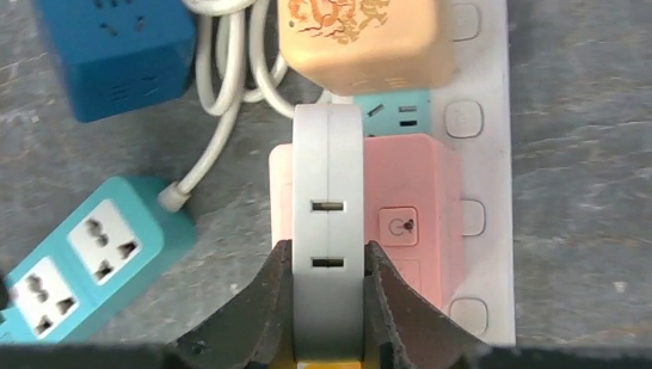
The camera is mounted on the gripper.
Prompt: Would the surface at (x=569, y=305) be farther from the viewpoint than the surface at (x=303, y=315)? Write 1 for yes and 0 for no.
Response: 1

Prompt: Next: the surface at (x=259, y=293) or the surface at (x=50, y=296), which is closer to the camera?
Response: The surface at (x=259, y=293).

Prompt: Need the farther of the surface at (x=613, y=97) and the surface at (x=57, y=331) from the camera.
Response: The surface at (x=57, y=331).

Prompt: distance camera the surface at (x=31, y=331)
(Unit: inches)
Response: Approximately 11.0 inches.

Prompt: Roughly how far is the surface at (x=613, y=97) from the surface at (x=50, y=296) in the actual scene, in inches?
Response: Approximately 11.8 inches.

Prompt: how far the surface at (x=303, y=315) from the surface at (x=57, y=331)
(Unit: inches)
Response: Approximately 8.5 inches.

